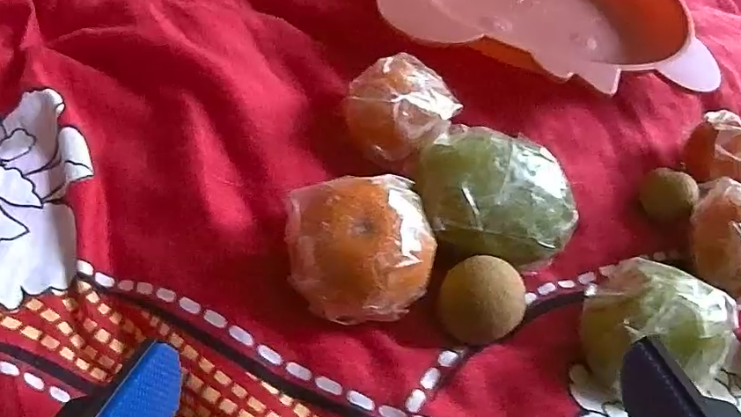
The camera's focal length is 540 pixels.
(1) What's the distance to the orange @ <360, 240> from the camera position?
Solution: The depth is 135 millimetres.
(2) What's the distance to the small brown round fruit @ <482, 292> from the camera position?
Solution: The depth is 149 millimetres.
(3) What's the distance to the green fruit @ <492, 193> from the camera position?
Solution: The depth is 158 millimetres.
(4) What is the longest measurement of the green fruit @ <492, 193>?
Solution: Around 54 millimetres, longest side.
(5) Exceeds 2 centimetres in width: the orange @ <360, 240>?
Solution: yes
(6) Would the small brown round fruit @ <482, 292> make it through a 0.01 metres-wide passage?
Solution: no
